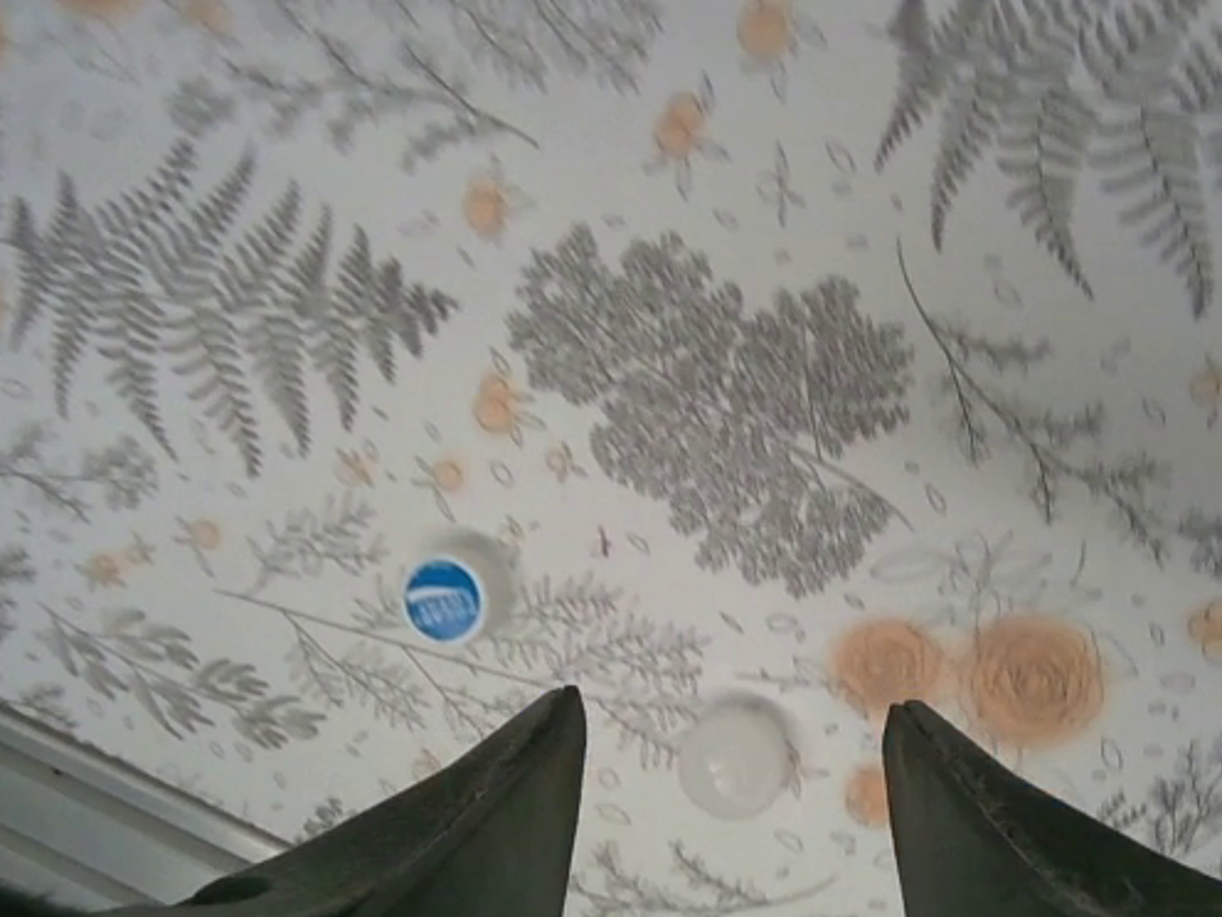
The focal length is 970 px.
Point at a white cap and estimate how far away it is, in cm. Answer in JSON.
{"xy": [737, 755], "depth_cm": 29.6}
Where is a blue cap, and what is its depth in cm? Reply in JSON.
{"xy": [442, 597], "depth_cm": 29.0}
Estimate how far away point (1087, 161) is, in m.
0.26
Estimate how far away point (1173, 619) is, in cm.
27.0
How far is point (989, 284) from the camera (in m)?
0.27
